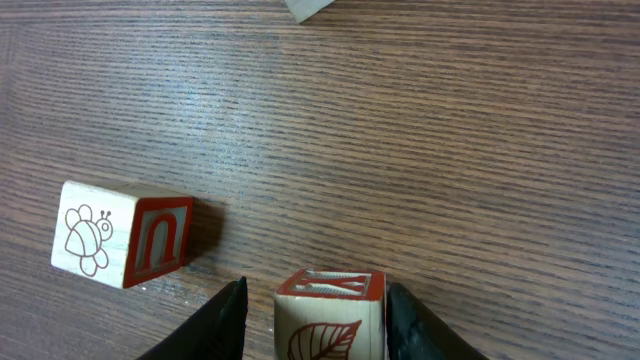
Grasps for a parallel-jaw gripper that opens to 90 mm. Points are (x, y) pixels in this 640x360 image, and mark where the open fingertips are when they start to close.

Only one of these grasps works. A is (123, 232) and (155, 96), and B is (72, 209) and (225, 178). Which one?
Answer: B

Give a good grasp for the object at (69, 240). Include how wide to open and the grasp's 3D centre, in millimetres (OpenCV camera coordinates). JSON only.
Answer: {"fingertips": [[129, 292], [159, 156]], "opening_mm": 55, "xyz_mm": [-67, 18, 125]}

